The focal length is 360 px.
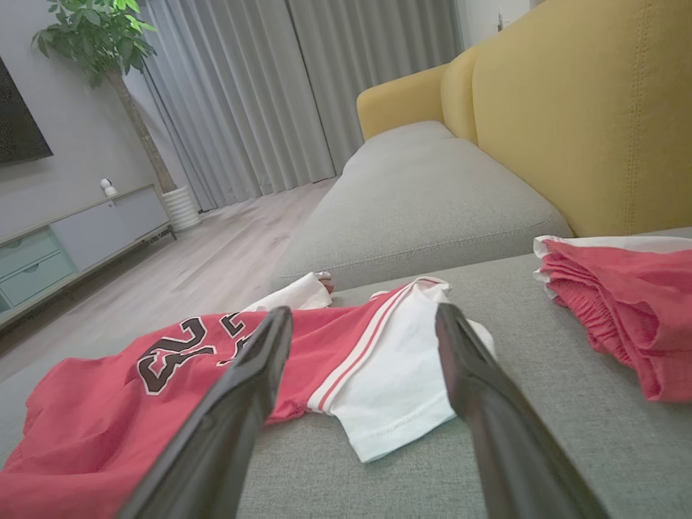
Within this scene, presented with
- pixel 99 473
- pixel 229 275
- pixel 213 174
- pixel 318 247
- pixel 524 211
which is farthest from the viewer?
pixel 213 174

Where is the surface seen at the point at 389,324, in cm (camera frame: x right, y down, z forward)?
(3.5, 5.1, 27.9)

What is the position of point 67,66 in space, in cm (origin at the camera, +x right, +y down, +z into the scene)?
(-220.7, -152.8, 290.6)

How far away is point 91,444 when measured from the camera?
0.870 ft

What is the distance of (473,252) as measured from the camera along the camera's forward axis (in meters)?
0.581

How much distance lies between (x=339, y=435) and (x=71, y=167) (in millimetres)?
3376

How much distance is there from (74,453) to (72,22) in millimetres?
3744

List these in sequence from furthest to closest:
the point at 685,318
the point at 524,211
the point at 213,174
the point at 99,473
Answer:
the point at 213,174 → the point at 524,211 → the point at 99,473 → the point at 685,318

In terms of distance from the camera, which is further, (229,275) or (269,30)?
(269,30)

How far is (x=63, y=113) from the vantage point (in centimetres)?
279.1

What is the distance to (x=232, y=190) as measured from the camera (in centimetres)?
416.1

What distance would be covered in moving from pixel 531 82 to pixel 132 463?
88.8cm

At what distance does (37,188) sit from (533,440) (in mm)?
3263

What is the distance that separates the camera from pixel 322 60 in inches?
139.37

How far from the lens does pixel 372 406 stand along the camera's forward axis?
0.225 metres

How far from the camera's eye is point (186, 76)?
3707 mm

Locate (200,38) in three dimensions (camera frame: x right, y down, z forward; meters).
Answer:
(-1.390, -2.115, 3.563)

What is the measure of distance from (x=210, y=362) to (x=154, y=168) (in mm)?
3692

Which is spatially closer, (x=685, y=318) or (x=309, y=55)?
(x=685, y=318)

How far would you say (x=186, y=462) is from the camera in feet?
0.196

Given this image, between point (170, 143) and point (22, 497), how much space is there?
4271mm

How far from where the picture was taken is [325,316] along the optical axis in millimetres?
315

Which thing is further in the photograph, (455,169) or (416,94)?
(416,94)
